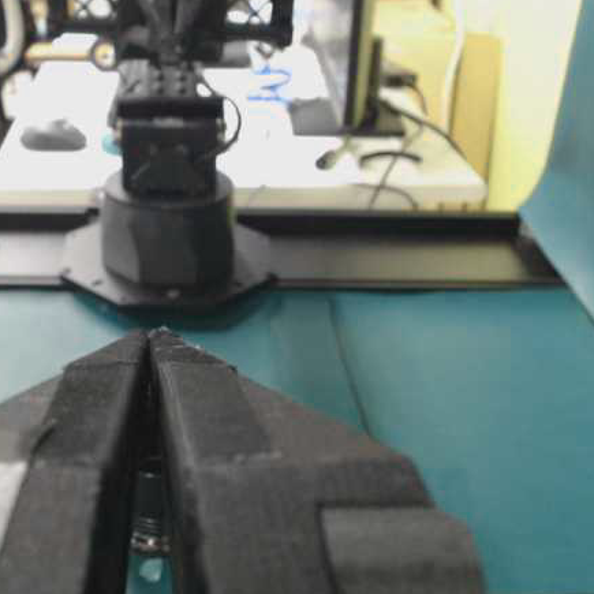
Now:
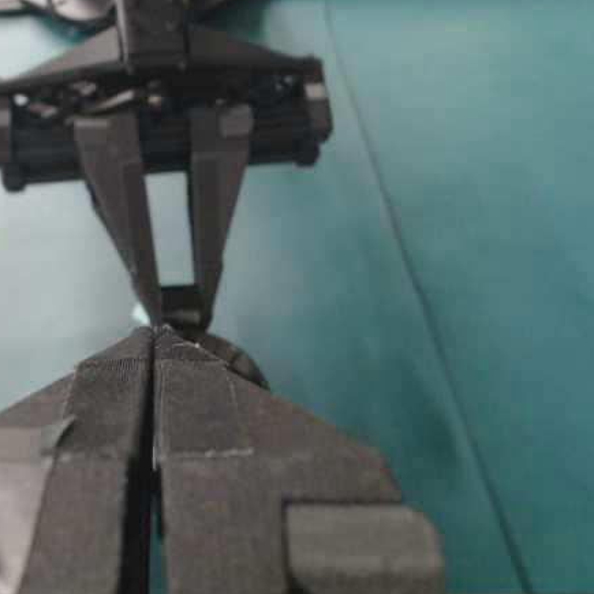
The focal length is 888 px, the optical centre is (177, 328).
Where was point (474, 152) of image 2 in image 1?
[466, 442]
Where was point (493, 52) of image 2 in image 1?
[482, 356]
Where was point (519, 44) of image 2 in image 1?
[506, 351]
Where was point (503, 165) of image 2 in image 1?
[492, 457]
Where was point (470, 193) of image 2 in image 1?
[462, 479]
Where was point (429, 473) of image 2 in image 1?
out of view
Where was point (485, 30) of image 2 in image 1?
[475, 337]
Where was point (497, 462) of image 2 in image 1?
out of view
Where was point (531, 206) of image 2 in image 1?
[520, 496]
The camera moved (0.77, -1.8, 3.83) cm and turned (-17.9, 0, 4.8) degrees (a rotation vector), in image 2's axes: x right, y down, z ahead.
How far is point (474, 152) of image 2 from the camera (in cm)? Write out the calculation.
Match in image 1: (466, 442)
Lens distortion: small
Corrected for the turn = (466, 442) rotated by (17.9, 0, -4.8) degrees = (467, 137)
Parallax in y = 137 − 152 = -15 px
Pixels from centre = 137 − 328 = -191 px
Depth = (focal length × move down − pixels from centre × move ahead) / parallax = (888 × (-1.8) − (-191) × 3.83) / (-15) = (-1598.4 − (-731.53)) / (-15) = -866.87 / (-15) = 57.8 cm
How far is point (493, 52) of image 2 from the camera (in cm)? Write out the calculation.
Match in image 1: (482, 356)
Lens distortion: small
Corrected for the turn = (482, 356) rotated by (17.9, 0, -4.8) degrees = (485, 45)
Parallax in x = 485 − 493 = -8 px, too small to triangulate
Estimated depth ≈ 65.4 cm
